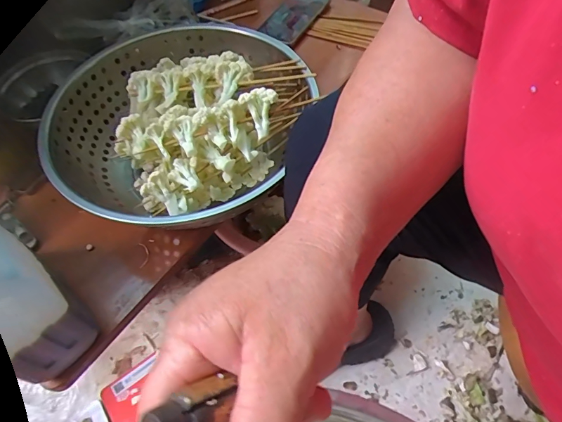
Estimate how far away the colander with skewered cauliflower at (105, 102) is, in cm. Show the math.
Opposite edges: (36, 136), (286, 136)
Real size ≈ 31.9 cm
Size in pixels = 286 - 36 = 250 px
Focal length ≈ 390 px
Distance = focal length · real size / size in pixels = 390 · 31.9 / 250 = 49.8 cm
